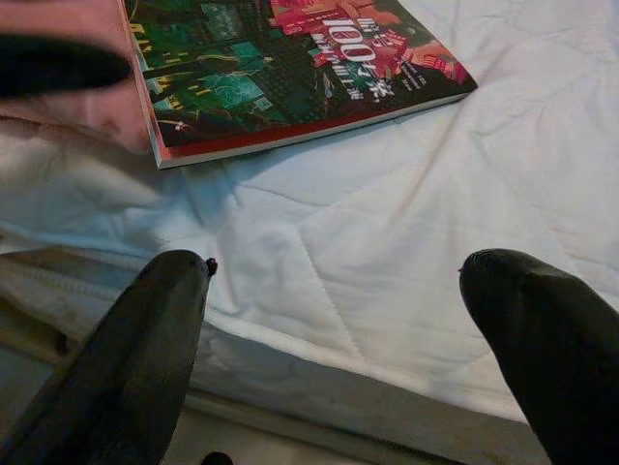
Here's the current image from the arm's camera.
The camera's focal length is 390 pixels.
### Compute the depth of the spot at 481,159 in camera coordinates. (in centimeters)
23 cm

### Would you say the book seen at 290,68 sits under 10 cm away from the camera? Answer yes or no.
no

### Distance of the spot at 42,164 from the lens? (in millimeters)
240 mm

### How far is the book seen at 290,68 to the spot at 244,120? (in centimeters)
5 cm

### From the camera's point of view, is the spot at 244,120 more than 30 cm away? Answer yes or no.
no

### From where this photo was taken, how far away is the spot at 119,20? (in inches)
8 in

